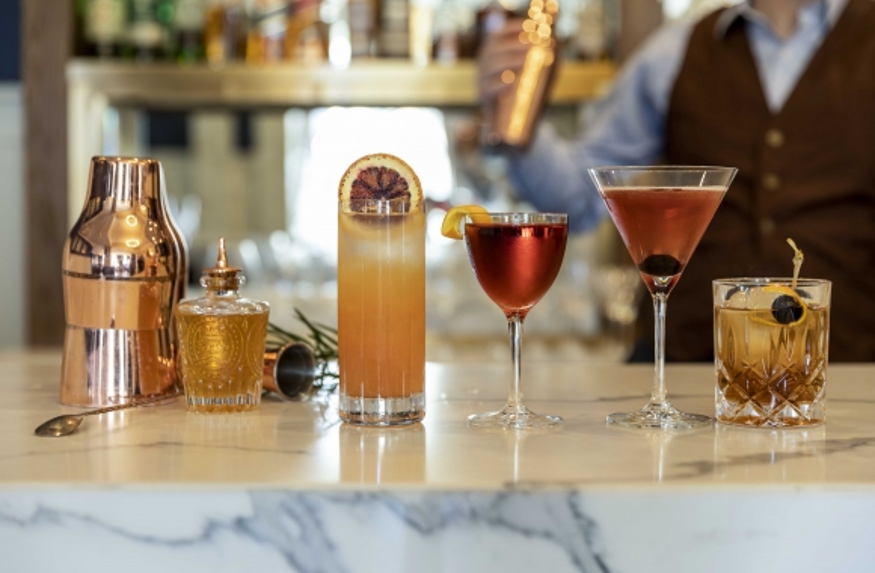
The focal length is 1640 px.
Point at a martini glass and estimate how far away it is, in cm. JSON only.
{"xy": [660, 254], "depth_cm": 117.2}
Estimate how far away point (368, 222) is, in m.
1.11
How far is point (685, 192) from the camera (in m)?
1.14
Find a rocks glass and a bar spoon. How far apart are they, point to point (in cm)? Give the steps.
Rocks glass: pixel (771, 352), depth ≈ 110.8 cm
Bar spoon: pixel (77, 418), depth ≈ 107.9 cm
Difference in the image plane ≈ 46.4 cm
Depth difference = 110.8 - 107.9 = 2.9 cm
Total distance = sqrt(difference in the image plane^2 + depth difference^2) = sqrt(46.4^2 + 2.9^2) = 46.5 cm
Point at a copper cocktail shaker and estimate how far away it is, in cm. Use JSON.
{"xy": [121, 287], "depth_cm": 116.4}
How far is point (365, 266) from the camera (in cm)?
110.7
